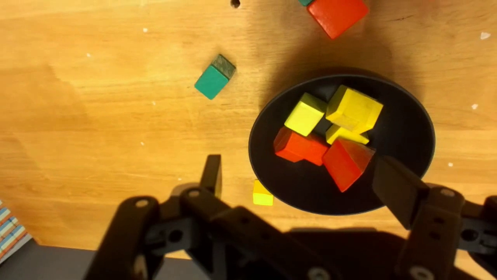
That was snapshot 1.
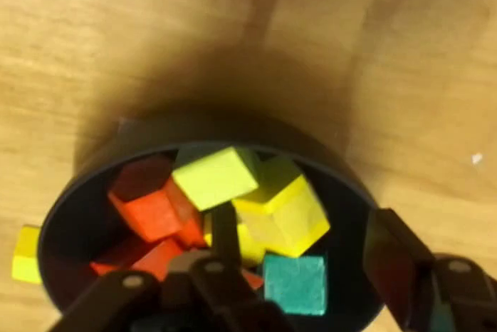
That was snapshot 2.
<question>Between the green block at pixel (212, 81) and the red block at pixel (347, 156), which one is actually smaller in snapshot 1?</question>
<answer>the green block</answer>
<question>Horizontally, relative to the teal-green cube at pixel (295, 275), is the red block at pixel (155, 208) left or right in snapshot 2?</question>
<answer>left</answer>
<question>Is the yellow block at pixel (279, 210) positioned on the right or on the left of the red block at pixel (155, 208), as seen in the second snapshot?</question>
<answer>right</answer>
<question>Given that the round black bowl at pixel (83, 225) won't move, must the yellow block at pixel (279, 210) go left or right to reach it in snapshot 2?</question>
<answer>left</answer>
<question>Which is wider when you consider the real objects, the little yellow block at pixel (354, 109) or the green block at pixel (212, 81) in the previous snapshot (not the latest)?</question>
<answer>the little yellow block</answer>
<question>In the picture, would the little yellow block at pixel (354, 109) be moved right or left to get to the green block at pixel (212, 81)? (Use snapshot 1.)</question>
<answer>left</answer>
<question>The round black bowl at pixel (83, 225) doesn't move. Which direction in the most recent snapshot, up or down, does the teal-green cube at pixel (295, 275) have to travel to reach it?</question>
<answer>up</answer>
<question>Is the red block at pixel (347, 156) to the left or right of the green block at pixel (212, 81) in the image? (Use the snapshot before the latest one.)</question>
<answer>right</answer>
